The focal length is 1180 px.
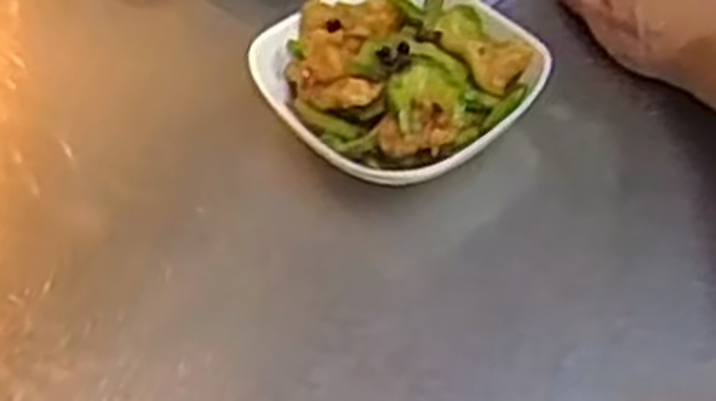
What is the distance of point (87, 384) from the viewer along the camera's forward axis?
61.8cm

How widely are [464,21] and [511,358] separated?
0.221m

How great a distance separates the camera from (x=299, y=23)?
2.391ft

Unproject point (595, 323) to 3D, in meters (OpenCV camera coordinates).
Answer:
(0.129, 0.067, 0.647)

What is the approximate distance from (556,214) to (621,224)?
37 millimetres

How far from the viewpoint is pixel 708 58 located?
691mm

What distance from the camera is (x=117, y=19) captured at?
0.791 m

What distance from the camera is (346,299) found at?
26.03 inches

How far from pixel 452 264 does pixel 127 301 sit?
18.5 cm

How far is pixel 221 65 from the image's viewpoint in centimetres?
75.5

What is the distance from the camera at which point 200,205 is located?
0.695 metres

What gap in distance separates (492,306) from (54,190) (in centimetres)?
26.5

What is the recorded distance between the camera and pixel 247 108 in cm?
73.6

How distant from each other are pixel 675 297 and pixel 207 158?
11.15 inches

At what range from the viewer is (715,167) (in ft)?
2.283

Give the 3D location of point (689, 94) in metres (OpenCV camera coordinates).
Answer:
(0.198, -0.064, 0.714)

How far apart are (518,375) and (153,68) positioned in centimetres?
31.2

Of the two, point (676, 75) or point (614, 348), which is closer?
point (614, 348)

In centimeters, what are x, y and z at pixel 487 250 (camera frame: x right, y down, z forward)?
(7.4, 2.9, 68.1)

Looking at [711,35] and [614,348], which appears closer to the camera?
[614,348]
